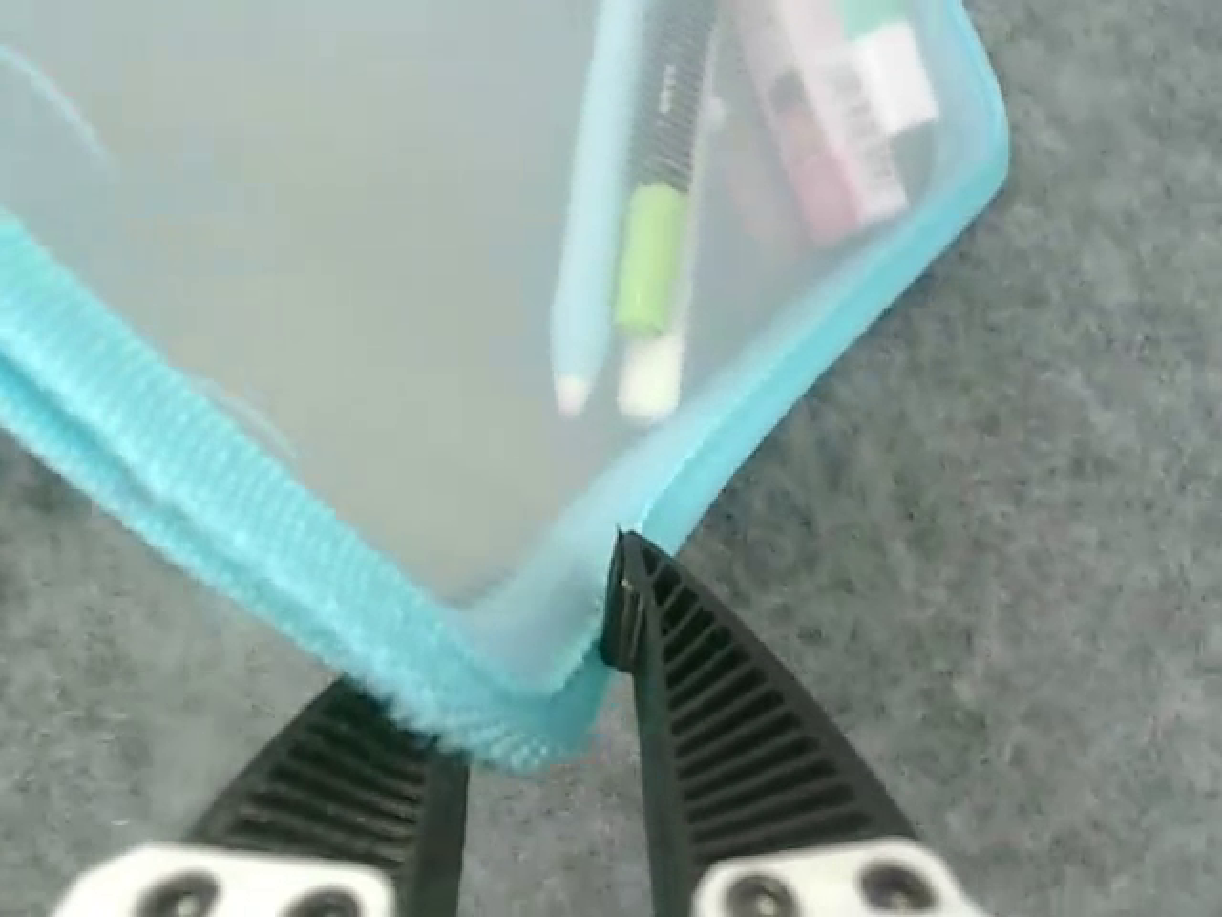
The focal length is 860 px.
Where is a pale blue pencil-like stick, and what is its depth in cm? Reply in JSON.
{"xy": [600, 182], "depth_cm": 18.9}
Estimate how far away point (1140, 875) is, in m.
0.23
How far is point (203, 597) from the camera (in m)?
0.18
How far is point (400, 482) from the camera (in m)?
0.18
